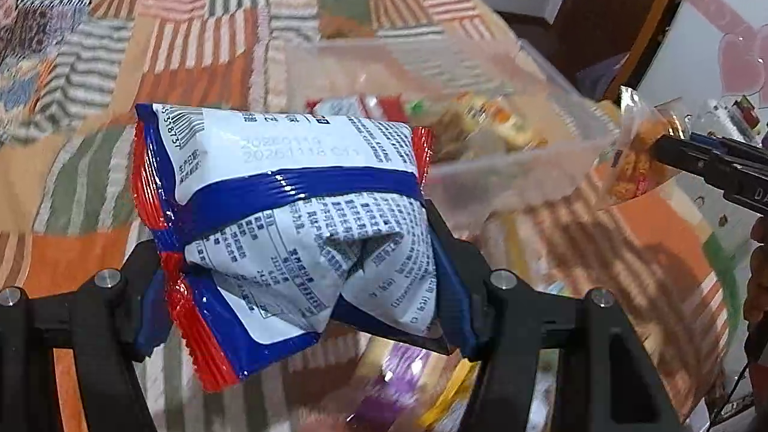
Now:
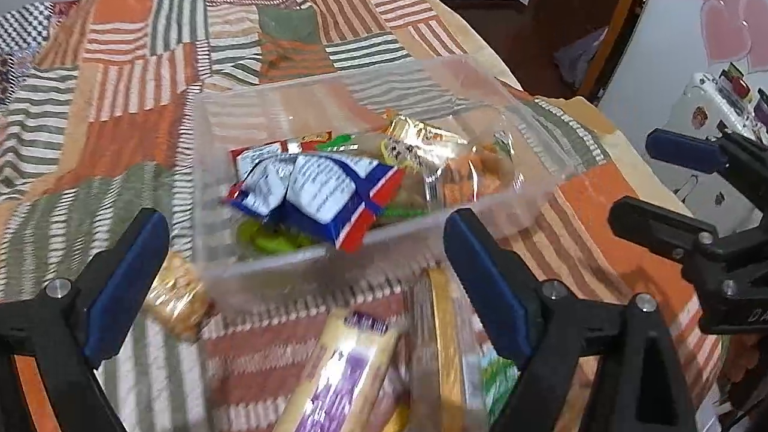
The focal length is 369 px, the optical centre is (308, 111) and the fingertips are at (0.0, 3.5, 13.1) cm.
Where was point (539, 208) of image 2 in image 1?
[577, 182]
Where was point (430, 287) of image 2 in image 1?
[502, 226]
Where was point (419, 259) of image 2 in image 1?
[486, 206]
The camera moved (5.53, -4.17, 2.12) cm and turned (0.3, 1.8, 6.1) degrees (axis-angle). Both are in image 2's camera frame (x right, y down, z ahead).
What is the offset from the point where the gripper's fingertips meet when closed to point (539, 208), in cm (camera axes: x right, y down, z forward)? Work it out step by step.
Same point in image 1: (577, 182)
Lens distortion: too large to triangulate
Estimated depth: about 23.9 cm
Right of the camera: about 18.0 cm
Down from the camera: about 7.6 cm
From the fingertips = (right, down, depth) - fingertips = (18.0, 7.6, 23.9) - (0.0, 3.5, 13.1) = (18.0, 4.1, 10.8) cm
Would closing now pinch that exact spot? no
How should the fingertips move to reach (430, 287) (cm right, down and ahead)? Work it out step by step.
Same point in image 1: (502, 226)
Lens distortion: too large to triangulate
Estimated depth: about 19.4 cm
Right of the camera: about 7.3 cm
Down from the camera: about 10.5 cm
From the fingertips = (right, down, depth) - fingertips = (7.3, 10.5, 19.4) - (0.0, 3.5, 13.1) = (7.3, 7.0, 6.3) cm
Would closing now pinch that exact spot? no
